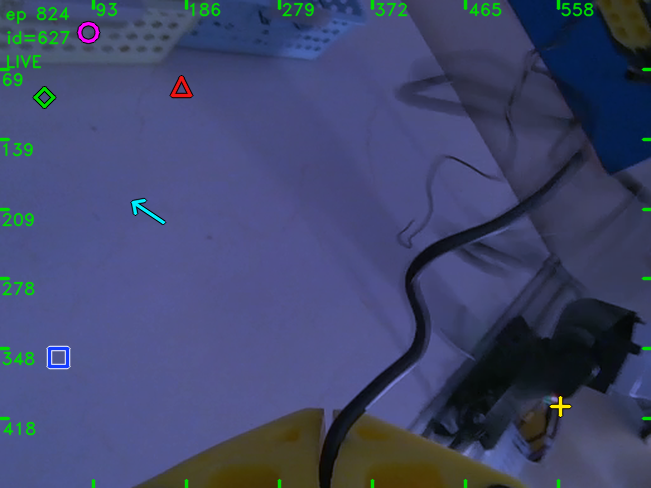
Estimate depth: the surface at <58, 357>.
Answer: Approx. 11.7 inches.
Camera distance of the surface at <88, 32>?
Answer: Approx. 13.8 inches.
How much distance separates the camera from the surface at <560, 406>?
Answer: Approx. 24.0 inches.
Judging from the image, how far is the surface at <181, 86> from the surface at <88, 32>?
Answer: Approx. 4.0 inches.
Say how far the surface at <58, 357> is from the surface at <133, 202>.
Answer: Approx. 4.9 inches.
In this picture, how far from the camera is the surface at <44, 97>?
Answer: Approx. 14.0 inches.
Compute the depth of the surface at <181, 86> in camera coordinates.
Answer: Approx. 17.4 inches.
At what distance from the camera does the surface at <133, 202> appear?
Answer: Approx. 14.5 inches.
